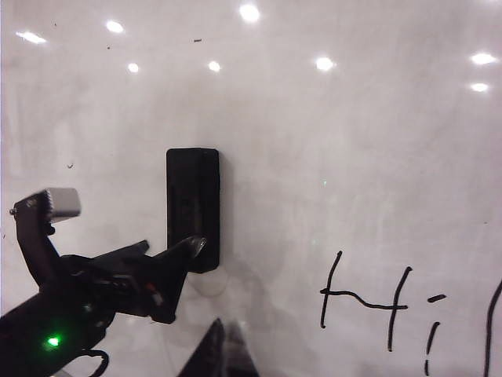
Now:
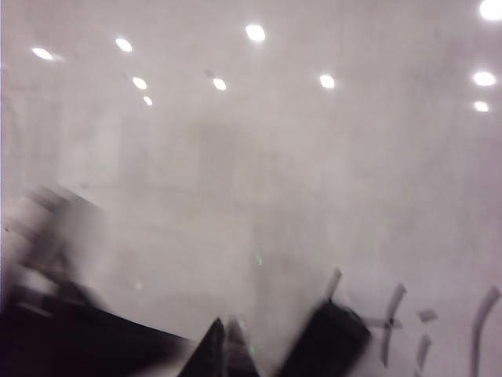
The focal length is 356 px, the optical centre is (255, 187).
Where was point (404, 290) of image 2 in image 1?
[409, 270]
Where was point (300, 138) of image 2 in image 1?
[297, 107]
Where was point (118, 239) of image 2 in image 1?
[106, 222]
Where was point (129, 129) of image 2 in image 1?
[116, 105]
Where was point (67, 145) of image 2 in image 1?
[52, 125]
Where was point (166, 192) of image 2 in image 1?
[156, 171]
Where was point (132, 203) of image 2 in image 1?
[120, 183]
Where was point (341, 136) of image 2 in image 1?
[342, 103]
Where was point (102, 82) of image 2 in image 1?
[87, 55]
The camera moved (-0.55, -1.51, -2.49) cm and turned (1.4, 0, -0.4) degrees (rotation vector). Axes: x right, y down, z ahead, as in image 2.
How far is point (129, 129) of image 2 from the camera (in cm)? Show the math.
In image 1: (116, 105)
Lens distortion: small
Corrected for the turn = (116, 105) rotated by (-1.4, 0, 0.4) degrees = (117, 113)
Shift in y = 113 - 129 = -16 px
Pixels from centre = 113 - 187 = -74 px
Depth = (focal length * move down - pixels from centre * move ahead) / shift = (356 * (-1.51) - (-74) * (-2.49)) / (-16) = (-537.56 - 184.26) / (-16) = -721.82 / (-16) = 45.1 cm
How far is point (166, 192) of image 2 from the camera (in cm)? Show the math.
In image 1: (156, 171)
Lens distortion: small
Corrected for the turn = (156, 171) rotated by (-1.4, 0, 0.4) degrees = (156, 179)
Shift in y = 179 - 192 = -13 px
Pixels from centre = 179 - 187 = -8 px
Depth = (focal length * move down - pixels from centre * move ahead) / shift = (356 * (-1.51) - (-8) * (-2.49)) / (-13) = (-537.56 - 19.92) / (-13) = -557.48 / (-13) = 42.9 cm
